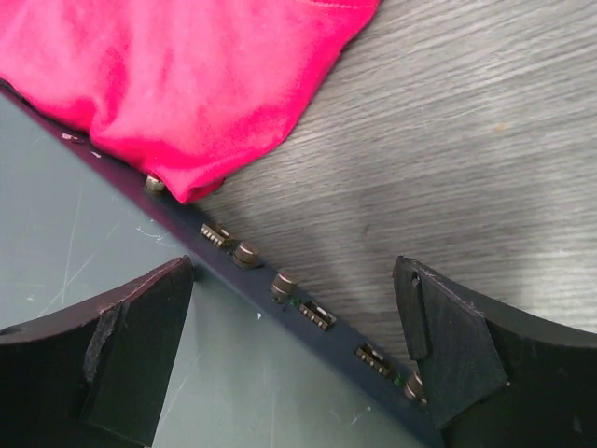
the red cloth located at (185, 88) axial distance ahead of gripper ... 3.6in
hand lateral shift for the red cloth located at (185, 88) ... 2.2in left
the port located at (324, 319) offset from gripper (L/R) ... 0.5in right
